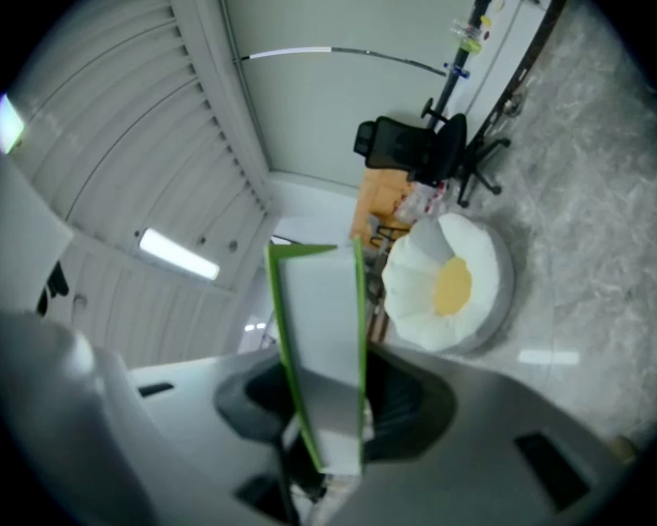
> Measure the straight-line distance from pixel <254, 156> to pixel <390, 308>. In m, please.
2.36 m
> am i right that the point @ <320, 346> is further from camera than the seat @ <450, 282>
no
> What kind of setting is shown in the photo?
The photo shows an indoor room with a grey marbled floor and a white ribbed ceiling.
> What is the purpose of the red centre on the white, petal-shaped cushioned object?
The centre is yellow, not red.
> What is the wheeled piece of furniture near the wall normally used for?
It is normally used for sitting, typically while working at a desk.
